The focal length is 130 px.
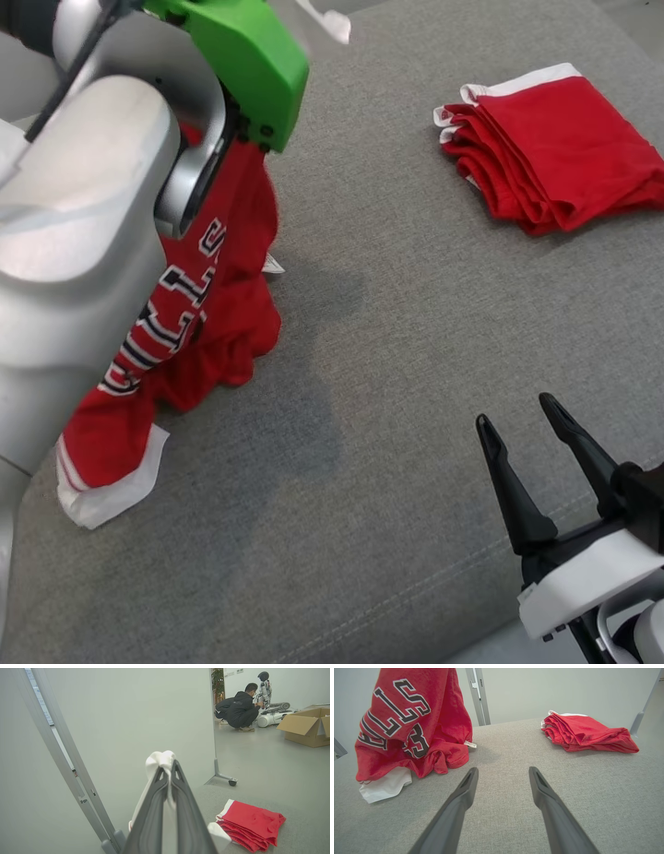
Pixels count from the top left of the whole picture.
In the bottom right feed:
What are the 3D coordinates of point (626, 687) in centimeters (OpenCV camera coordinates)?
(73.7, -42.4, 69.4)

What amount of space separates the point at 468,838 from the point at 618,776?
0.902ft

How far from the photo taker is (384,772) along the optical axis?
0.215 meters

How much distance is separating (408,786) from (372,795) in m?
0.061

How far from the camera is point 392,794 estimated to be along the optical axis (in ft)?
0.797

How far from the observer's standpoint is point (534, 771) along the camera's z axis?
9.9 centimetres

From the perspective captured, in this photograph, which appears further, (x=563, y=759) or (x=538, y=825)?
(x=563, y=759)

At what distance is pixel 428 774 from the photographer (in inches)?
11.02

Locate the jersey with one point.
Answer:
(411, 719)

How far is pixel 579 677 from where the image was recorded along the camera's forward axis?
670 mm

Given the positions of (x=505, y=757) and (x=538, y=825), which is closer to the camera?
(x=538, y=825)

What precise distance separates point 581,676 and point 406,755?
2.879ft

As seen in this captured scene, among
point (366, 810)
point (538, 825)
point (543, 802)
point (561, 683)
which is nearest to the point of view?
point (543, 802)

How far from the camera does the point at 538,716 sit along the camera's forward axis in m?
0.788

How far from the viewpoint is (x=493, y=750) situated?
1.062ft

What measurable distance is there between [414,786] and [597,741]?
1.243 ft

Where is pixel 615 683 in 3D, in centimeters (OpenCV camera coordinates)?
(65.3, -43.7, 68.0)

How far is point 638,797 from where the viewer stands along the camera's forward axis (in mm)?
191
